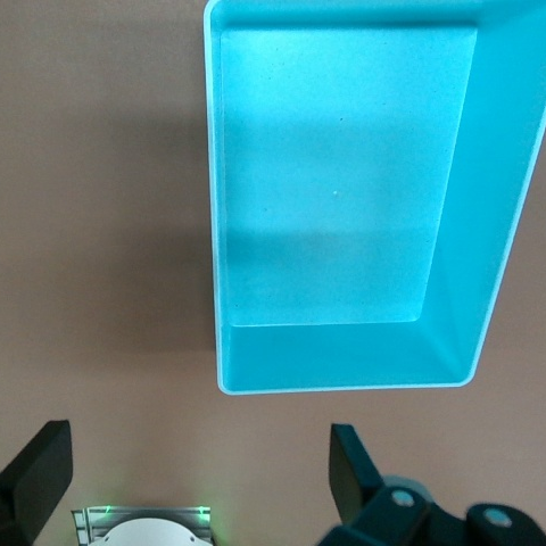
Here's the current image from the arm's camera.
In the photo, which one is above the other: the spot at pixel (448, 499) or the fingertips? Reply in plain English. The fingertips appear above the spot at pixel (448, 499) in the photo.
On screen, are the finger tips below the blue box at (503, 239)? Yes.
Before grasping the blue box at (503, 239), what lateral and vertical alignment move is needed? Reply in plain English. Move 9.1 inches right and 2.6 inches up.
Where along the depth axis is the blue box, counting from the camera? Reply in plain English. 13.9 inches, roughly.
